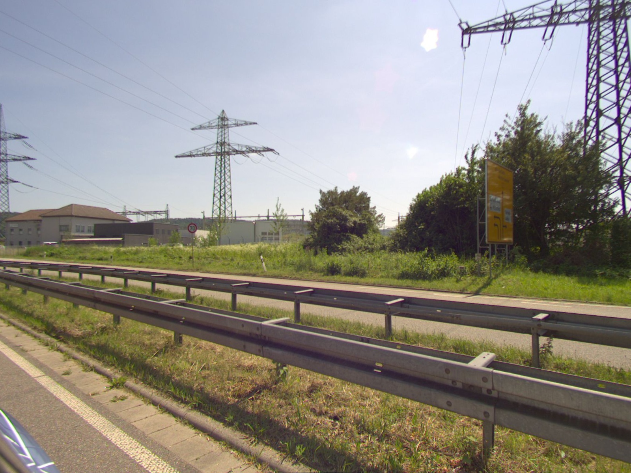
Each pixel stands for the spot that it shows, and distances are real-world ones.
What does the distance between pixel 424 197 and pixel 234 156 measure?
151 ft

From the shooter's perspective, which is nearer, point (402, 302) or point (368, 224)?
point (402, 302)

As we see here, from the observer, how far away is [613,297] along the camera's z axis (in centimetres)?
1231

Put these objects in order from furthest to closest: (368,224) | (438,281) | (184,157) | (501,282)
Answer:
(184,157) > (368,224) > (438,281) > (501,282)

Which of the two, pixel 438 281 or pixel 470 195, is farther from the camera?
pixel 470 195

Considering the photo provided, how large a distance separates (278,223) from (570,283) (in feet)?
87.3

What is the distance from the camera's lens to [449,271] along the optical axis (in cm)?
1720

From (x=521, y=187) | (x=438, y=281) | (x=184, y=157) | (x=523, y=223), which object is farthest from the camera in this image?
(x=184, y=157)

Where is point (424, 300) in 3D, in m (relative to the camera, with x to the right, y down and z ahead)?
(3.45, 1.97, 12.32)

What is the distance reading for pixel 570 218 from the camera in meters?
20.9

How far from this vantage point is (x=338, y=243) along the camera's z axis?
30.3m

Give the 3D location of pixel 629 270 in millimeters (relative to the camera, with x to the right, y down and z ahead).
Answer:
(14002, 1497, 17188)

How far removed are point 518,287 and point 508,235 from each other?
4.10m

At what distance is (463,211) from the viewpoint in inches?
1034

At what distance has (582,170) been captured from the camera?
65.2 feet

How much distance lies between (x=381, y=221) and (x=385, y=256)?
510 inches

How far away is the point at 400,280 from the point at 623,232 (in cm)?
1189

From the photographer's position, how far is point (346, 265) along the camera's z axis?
20.3m

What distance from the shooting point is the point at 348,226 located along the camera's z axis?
99.6 ft

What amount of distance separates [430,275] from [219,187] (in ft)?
182

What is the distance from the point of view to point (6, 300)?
9.76 metres

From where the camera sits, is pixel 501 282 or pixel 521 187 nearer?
pixel 501 282

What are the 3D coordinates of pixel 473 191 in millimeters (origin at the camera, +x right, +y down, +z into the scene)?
(9652, -2681, 23790)
